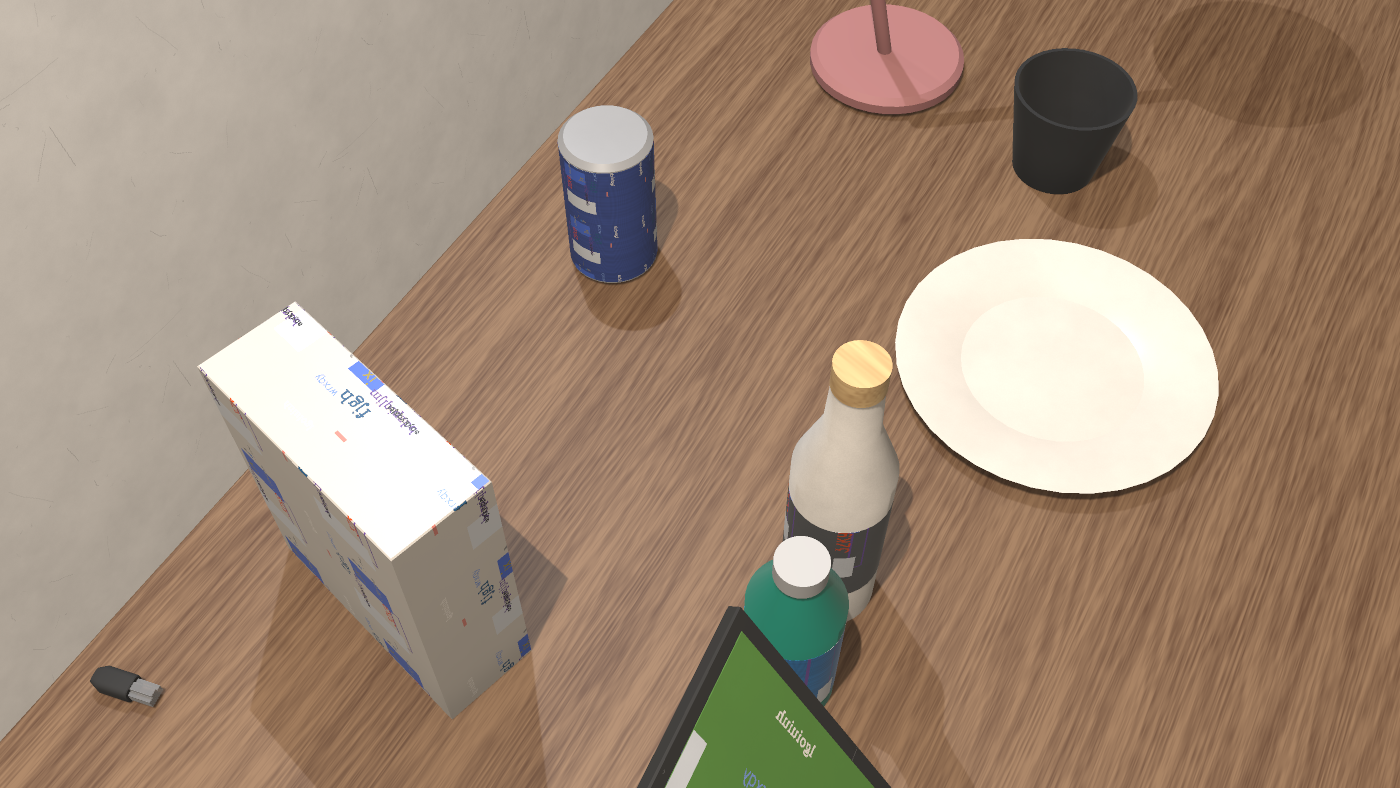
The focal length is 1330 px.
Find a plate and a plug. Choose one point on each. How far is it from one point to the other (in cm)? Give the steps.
Plate: at (1057, 366), depth: about 94.5 cm
Plug: at (125, 685), depth: about 79.3 cm
Difference across the image: about 62.7 cm
Depth difference = 94.5 - 79.3 = 15.2 cm
Distance = sqrt(difference across the image^2 + depth difference^2) = sqrt(62.7^2 + 15.2^2) = 64.5 cm
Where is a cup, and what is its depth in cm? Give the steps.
Position in the image: (1068, 102)
Edge pixels: (1021, 178), (1097, 54)
Size in pixels = sqrt((1097 - 1021)^2 + (178 - 54)^2) = 145 px
Actual size: about 11.0 cm
Distance = focal length * actual size / size in pixels = 1330 * 11.0 / 145 = 100.9 cm
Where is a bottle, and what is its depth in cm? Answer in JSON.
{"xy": [801, 610], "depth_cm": 69.9}
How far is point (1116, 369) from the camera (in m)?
0.944
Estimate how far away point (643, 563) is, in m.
0.857
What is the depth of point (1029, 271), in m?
0.989
